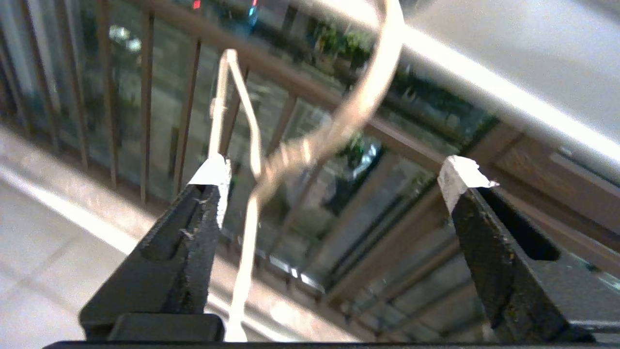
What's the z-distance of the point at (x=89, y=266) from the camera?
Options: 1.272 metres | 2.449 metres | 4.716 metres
1.272 metres
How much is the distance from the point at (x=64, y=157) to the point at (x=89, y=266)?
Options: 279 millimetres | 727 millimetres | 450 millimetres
450 millimetres
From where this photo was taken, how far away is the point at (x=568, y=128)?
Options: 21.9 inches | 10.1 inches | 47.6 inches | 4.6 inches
21.9 inches
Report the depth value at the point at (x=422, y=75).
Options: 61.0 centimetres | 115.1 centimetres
61.0 centimetres
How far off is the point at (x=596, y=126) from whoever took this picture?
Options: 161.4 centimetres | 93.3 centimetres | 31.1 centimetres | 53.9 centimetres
53.9 centimetres
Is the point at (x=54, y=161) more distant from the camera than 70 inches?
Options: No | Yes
No
